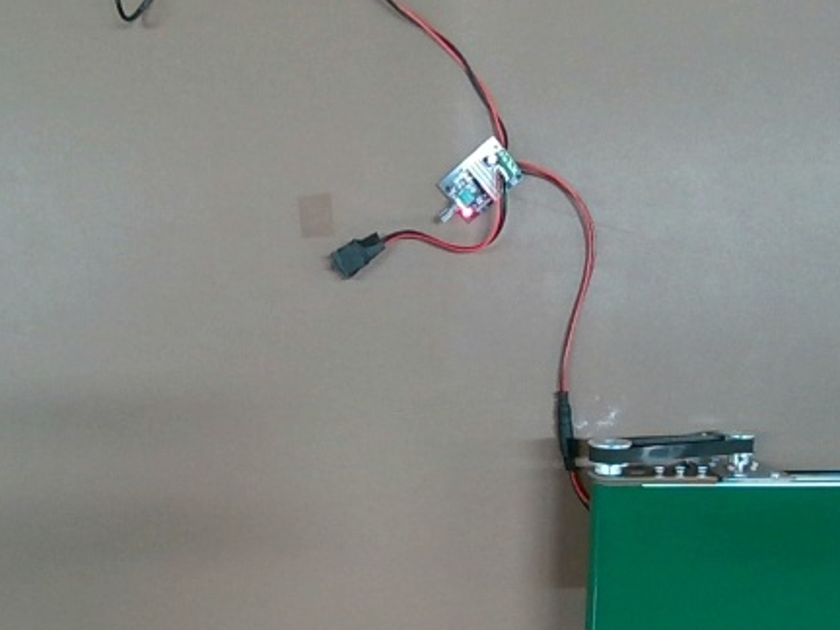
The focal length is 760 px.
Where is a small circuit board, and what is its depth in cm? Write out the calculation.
Location: (489, 170)
Endpoints: (440, 215), (511, 154)
Size in the image = √((511 − 440)² + (215 − 154)²) = 94 px
Real size ≈ 6.3 cm
Depth = focal length × real size ÷ size in the image = 760 × 6.3 ÷ 94 = 50.9 cm
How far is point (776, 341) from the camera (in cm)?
54.7
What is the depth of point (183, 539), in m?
0.58
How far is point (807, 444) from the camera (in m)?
0.56
